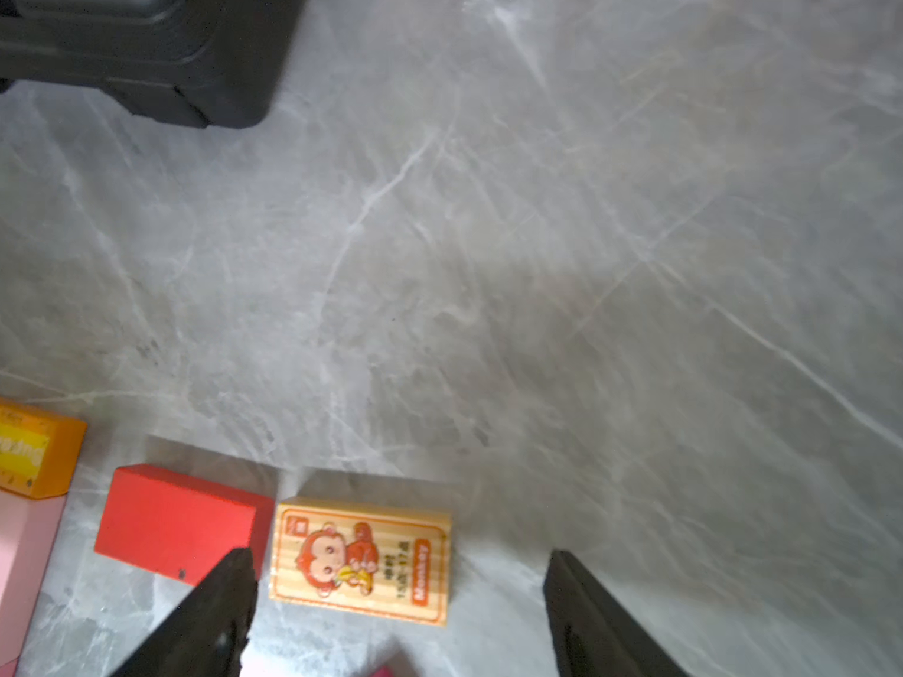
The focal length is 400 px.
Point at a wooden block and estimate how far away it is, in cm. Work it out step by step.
Location: (355, 557)
Endpoints: (272, 550), (449, 570)
Span in pixels = √((449 − 272)² + (570 − 550)²) = 178 px
Real span ≈ 6.0 cm
Distance from the camera = focal length × real span / span in pixels = 400 × 6.0 / 178 = 13.5 cm
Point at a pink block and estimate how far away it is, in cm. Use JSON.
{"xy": [5, 543], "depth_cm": 15.3}
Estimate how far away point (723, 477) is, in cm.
13.0
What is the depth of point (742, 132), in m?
0.148
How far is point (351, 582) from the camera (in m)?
0.129
